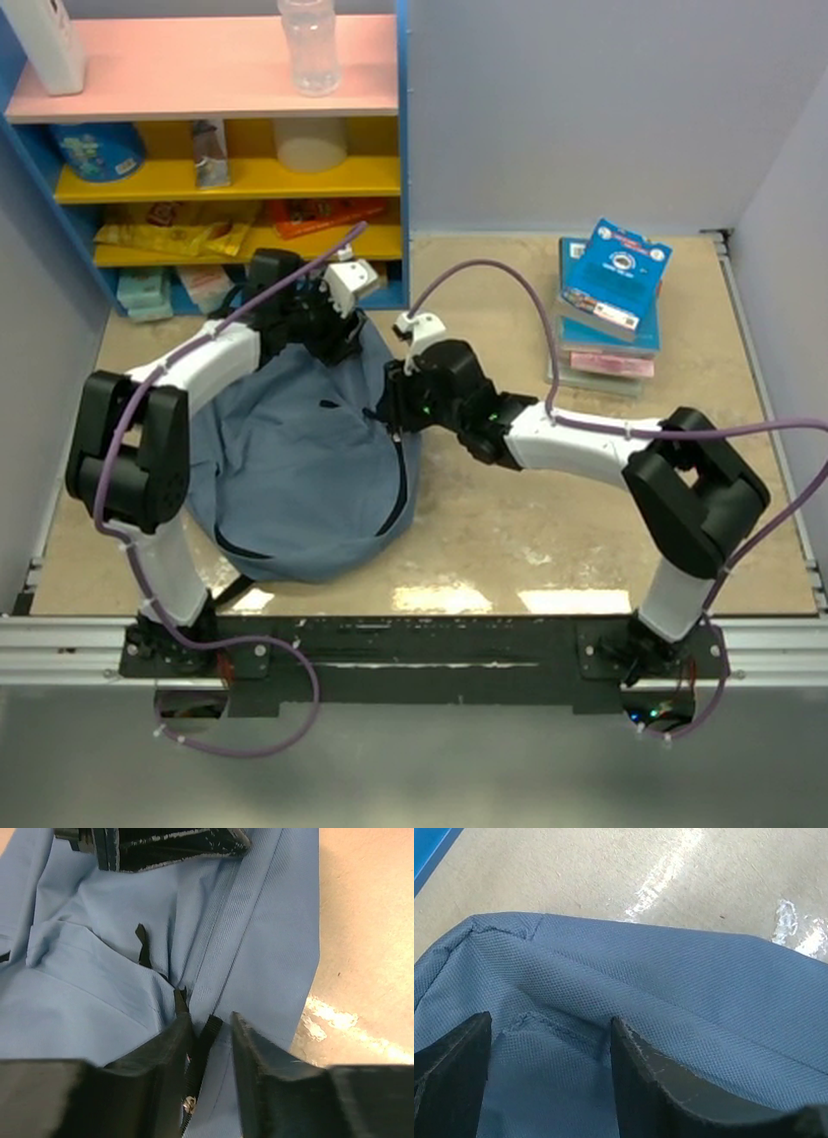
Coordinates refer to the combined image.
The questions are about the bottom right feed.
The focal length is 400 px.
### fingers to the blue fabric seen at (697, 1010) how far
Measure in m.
0.061 m

